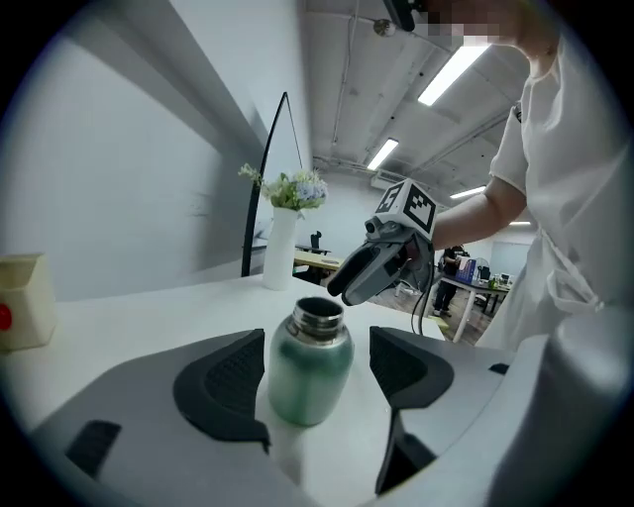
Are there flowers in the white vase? Yes, there are.
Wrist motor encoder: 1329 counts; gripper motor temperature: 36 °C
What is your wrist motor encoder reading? 1329 counts
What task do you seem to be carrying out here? Picking up a green bottle
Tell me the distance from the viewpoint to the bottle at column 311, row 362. Around 0.09 m.
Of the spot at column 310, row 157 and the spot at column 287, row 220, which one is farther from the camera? The spot at column 310, row 157.
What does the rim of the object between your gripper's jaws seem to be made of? It seems to be made of shiny metal, like stainless steel.
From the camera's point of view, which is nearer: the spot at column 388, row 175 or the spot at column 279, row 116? The spot at column 279, row 116.
